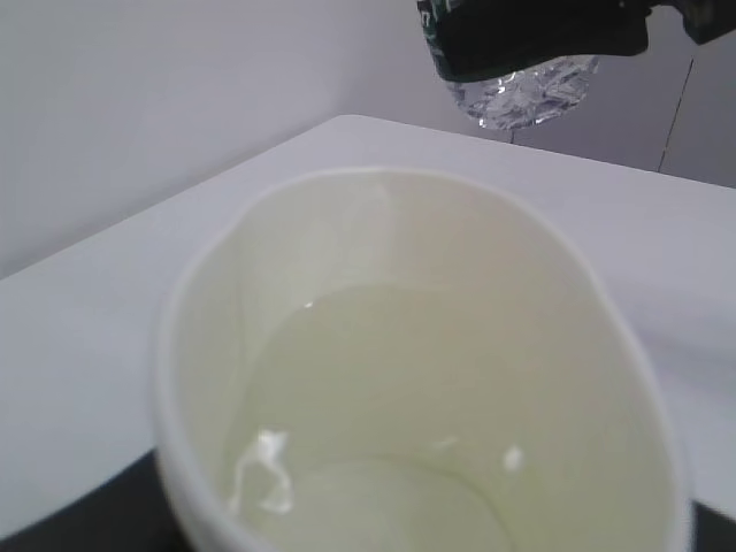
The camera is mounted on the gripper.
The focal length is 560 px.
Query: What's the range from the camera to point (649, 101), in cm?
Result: approximately 130.3 cm
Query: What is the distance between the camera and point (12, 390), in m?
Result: approximately 0.334 m
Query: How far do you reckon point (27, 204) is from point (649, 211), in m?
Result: approximately 0.525 m
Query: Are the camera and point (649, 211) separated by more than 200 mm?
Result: yes
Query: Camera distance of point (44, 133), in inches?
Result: approximately 16.1 in
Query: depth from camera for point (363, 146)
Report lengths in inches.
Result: approximately 26.5 in
